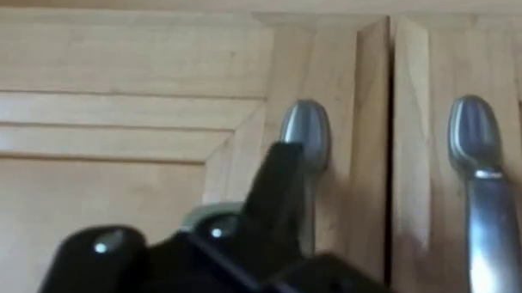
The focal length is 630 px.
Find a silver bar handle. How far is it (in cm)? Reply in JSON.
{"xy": [498, 280], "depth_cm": 15.0}
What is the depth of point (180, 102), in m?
0.203
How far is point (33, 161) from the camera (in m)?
0.205
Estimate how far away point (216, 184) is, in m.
0.196
